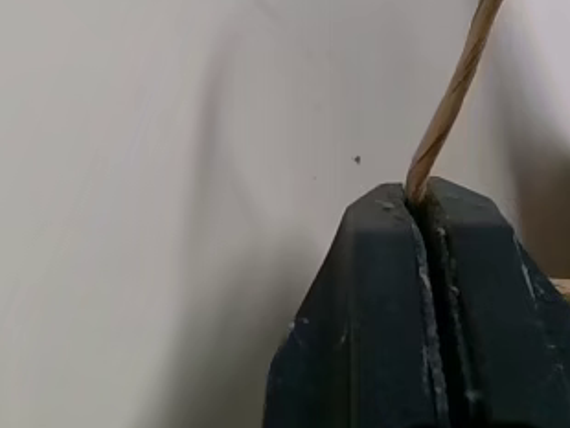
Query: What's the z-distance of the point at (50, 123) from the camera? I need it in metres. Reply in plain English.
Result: The distance between the lens and the point at (50, 123) is 0.092 metres.
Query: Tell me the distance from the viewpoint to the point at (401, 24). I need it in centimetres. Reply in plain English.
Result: The z-distance from the camera to the point at (401, 24) is 18.0 centimetres.
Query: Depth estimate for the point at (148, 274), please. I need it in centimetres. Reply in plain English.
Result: The camera is separated from the point at (148, 274) by 9.6 centimetres.
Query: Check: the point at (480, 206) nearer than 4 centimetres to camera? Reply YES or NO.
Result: NO
